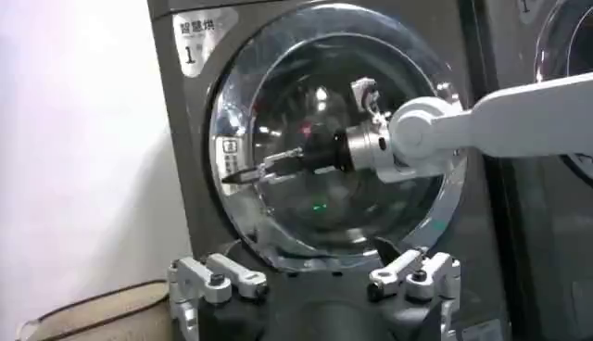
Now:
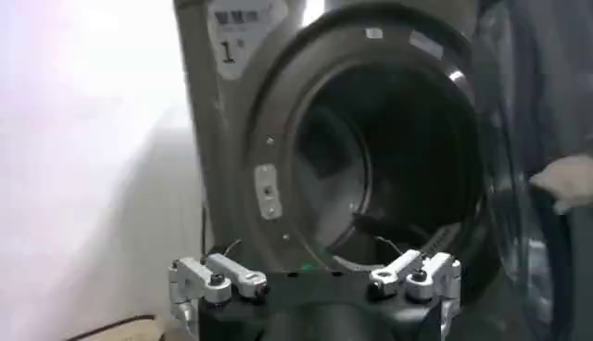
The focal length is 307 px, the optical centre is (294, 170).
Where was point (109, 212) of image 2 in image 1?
[136, 194]
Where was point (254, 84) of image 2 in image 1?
[211, 80]
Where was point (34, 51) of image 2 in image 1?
[76, 57]
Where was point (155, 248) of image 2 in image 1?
[173, 227]
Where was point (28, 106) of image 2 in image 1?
[71, 104]
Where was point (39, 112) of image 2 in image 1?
[79, 109]
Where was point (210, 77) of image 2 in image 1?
[177, 75]
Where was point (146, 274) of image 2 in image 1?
[166, 249]
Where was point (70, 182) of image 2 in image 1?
[104, 168]
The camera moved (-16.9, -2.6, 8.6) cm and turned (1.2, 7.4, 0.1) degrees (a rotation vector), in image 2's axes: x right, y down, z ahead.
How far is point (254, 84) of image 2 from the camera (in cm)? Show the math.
Same point in image 1: (211, 80)
Lens distortion: small
Without the rotation = (211, 80) rotated by (-1.2, -7.4, -0.1) degrees = (167, 83)
Shift in x = 167 - 254 = -87 px
Pixels from centre = 167 - 294 = -127 px
Depth = (focal length * move right - pixels from centre * move ahead) / shift = (307 * (-16.9) - (-127) * 8.6) / (-87) = (-5188.3 - (-1092.2)) / (-87) = -4096.1 / (-87) = 47.1 cm
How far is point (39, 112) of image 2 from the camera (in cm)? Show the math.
Same point in image 1: (79, 109)
Lens distortion: small
Without the rotation = (79, 109) rotated by (-1.2, -7.4, -0.1) degrees = (15, 110)
Shift in x = 15 - 39 = -24 px
Pixels from centre = 15 - 294 = -279 px
Depth = (focal length * move right - pixels from centre * move ahead) / shift = (307 * (-16.9) - (-279) * 8.6) / (-24) = (-5188.3 - (-2399.4)) / (-24) = -2788.9 / (-24) = 116.2 cm
